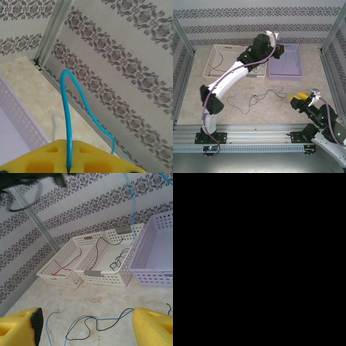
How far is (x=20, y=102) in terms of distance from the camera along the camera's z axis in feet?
1.50

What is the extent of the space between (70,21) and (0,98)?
33.5cm

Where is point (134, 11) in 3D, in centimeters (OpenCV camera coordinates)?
(12.5, -19.9, 51.8)

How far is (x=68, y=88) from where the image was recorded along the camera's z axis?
2.424 ft

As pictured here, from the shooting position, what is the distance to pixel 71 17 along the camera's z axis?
63.3 centimetres

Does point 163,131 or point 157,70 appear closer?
point 157,70

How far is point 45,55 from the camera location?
0.74m

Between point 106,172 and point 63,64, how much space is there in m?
0.66

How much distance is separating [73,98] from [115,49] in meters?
0.26

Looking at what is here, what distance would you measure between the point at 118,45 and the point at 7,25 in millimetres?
324

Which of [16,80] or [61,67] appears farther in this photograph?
[61,67]

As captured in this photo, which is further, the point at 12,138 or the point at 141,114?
the point at 141,114

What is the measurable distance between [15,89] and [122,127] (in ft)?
1.21

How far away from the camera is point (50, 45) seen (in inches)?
28.00

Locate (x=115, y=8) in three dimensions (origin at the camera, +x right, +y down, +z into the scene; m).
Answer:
(0.081, -0.218, 0.542)

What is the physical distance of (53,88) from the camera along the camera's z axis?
66.3cm

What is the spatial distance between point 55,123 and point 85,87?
186 mm

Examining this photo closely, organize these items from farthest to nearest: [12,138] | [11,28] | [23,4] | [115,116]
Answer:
[115,116]
[11,28]
[23,4]
[12,138]

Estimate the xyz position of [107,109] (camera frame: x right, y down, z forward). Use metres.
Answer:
(0.068, 0.079, 0.672)

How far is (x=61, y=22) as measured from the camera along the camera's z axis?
65.0 cm

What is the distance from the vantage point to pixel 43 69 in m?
0.77

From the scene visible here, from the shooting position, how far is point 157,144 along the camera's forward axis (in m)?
0.61

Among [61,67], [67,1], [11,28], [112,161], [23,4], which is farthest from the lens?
[61,67]
